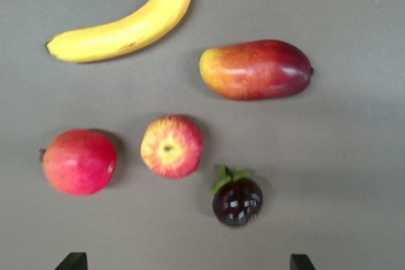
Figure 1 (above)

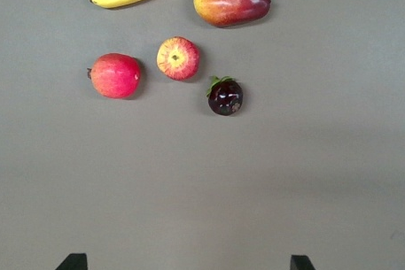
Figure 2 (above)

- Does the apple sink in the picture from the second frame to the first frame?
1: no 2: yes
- 2
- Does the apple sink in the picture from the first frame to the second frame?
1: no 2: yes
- 1
